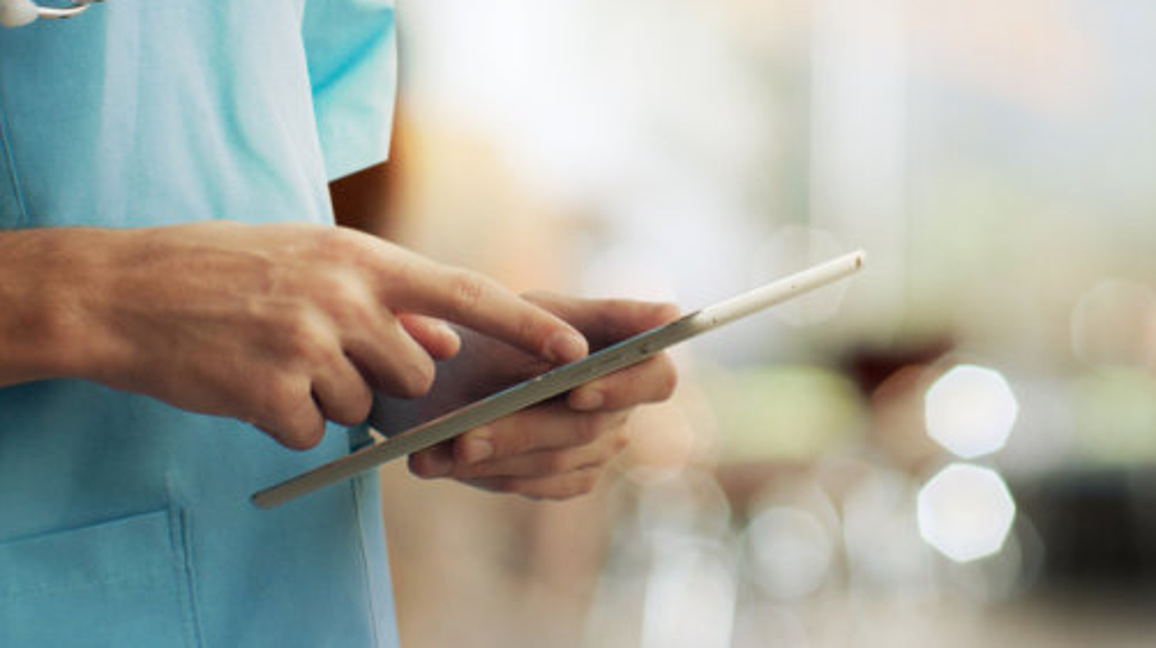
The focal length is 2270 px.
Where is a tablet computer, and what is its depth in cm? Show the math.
Location: (564, 377)
Edges: (254, 501), (864, 257)
Size in pixels = √((864 − 254)² + (501 − 257)²) = 657 px
True size ≈ 22.8 cm
Depth = focal length × true size / size in pixels = 2270 × 22.8 / 657 = 78.8 cm
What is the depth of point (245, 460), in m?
0.85
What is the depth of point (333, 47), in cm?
93.0
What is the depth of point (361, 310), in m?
0.77
